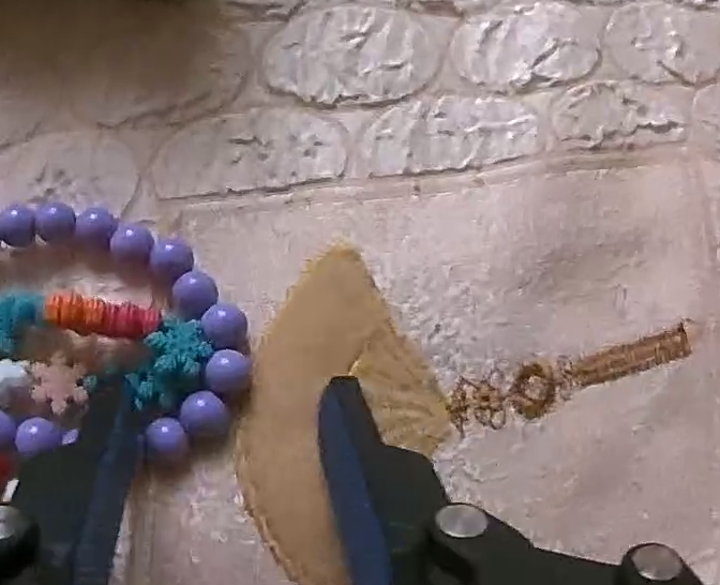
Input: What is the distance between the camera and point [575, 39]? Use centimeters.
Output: 15.9 cm.
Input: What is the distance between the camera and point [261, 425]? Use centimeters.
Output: 12.8 cm.
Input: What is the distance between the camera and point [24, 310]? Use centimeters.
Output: 12.2 cm.
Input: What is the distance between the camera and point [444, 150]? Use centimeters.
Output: 14.6 cm.
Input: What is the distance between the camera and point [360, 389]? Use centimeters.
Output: 12.0 cm.
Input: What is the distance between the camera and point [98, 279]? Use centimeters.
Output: 13.1 cm.
